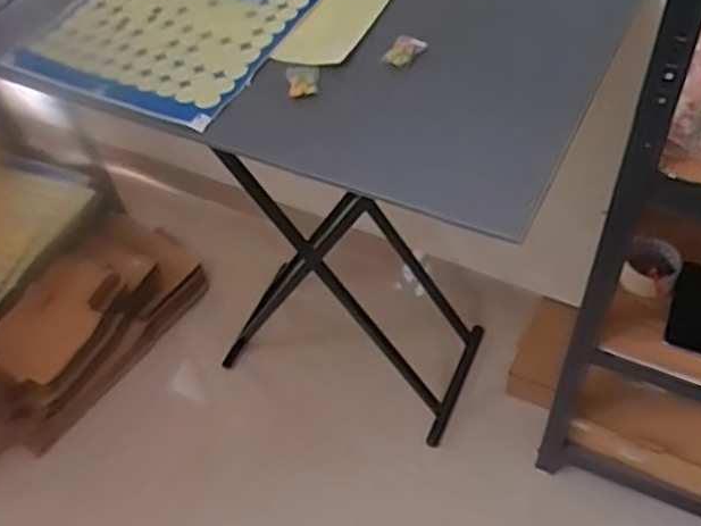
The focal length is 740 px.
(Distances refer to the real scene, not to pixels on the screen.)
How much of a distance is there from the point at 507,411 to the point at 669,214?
1.823 ft

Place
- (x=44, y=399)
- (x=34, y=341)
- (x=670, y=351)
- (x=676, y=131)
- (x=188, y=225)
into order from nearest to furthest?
(x=676, y=131) → (x=670, y=351) → (x=44, y=399) → (x=34, y=341) → (x=188, y=225)

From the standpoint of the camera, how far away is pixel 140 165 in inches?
72.94

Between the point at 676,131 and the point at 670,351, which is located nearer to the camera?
the point at 676,131

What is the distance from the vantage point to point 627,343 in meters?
1.02

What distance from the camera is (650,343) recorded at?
1020 millimetres

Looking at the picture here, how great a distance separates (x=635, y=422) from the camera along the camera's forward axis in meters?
1.21

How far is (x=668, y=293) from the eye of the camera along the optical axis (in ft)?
3.43

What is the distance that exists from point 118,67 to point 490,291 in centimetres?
89.9

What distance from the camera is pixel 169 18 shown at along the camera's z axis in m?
0.95

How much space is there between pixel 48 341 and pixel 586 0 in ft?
4.34

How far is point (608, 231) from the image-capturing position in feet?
2.85

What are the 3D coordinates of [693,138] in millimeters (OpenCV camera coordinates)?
(359, -131, 763)

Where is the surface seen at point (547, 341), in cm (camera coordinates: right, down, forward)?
(38.2, 15.2, 142.3)

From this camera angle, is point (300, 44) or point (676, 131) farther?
point (300, 44)

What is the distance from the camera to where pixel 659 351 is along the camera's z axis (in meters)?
1.01

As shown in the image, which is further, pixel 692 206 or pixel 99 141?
pixel 99 141

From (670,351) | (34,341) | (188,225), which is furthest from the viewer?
(188,225)

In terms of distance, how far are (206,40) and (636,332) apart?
2.308 feet

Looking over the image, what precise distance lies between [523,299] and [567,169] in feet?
0.93

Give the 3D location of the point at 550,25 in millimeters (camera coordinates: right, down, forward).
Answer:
(235, -279, 857)

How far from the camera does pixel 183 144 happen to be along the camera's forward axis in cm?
187.8

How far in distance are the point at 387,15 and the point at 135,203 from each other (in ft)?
3.28
